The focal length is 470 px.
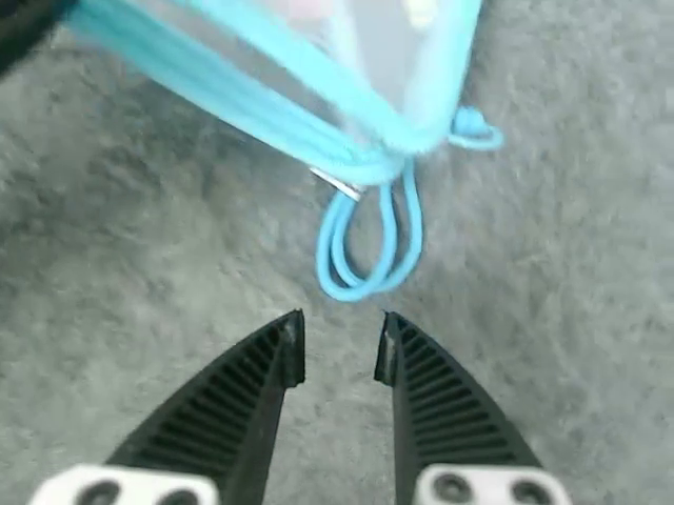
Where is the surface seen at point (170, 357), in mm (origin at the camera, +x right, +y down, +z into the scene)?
(-86, 51, 231)

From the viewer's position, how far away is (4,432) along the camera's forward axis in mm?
223

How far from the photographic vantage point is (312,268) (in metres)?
0.239

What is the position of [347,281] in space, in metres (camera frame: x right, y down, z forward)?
(0.000, 0.014, 0.233)

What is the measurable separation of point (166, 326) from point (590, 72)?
0.242m

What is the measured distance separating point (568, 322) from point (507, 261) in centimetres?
4.6

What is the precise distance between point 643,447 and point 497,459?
0.741ft

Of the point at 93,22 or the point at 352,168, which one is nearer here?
the point at 93,22

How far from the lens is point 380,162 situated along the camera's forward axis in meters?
0.208

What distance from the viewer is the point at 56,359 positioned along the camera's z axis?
226 mm

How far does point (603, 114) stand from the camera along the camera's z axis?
235 mm

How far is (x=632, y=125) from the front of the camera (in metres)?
0.237

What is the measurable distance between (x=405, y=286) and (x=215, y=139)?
0.120 m

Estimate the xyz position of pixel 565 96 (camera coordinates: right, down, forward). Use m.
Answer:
(0.107, -0.077, 0.234)

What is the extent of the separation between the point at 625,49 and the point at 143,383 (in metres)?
0.288

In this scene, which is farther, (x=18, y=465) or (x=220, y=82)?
(x=18, y=465)

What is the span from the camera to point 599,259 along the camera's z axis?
0.814 ft

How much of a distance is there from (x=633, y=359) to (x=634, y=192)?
8.8 centimetres

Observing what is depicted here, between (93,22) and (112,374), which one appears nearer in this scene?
(93,22)

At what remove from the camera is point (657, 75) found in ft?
0.783

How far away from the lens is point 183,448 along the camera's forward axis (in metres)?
0.084
